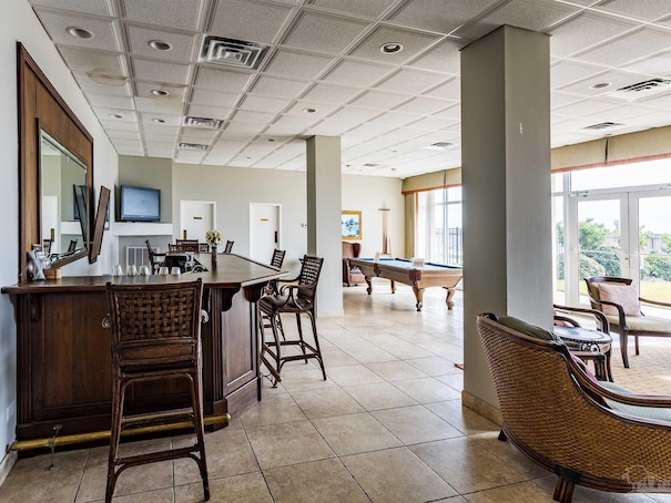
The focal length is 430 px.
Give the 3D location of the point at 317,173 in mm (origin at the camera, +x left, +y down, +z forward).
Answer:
(280, -1232, 6821)

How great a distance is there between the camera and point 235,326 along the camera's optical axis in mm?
3323

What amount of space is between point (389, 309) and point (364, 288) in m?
2.85

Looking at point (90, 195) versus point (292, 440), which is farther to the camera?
point (90, 195)

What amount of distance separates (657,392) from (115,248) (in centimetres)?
858

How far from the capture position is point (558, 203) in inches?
321

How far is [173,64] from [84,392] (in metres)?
2.80

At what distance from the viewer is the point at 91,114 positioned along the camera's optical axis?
5391 mm

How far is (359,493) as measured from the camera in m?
2.24

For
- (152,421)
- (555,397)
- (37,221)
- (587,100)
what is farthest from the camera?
(587,100)

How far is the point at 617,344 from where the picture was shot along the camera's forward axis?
563 cm

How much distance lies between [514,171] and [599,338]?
1587 mm

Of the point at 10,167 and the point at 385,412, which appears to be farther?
the point at 385,412

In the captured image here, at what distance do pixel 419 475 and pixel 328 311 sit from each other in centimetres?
461

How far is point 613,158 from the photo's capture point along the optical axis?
6.76 metres

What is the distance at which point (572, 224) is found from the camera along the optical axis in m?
7.87

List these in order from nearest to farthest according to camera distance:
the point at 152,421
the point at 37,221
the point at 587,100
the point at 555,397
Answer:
the point at 555,397 → the point at 152,421 → the point at 37,221 → the point at 587,100

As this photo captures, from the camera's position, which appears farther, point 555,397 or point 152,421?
point 152,421

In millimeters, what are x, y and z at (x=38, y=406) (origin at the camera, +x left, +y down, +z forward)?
(1820, 947, 2627)

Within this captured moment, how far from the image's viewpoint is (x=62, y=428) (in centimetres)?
265

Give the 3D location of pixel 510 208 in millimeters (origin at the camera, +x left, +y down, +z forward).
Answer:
(-1229, -299, 3057)

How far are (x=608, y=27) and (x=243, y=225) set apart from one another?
27.8ft

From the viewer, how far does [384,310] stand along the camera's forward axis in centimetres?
778
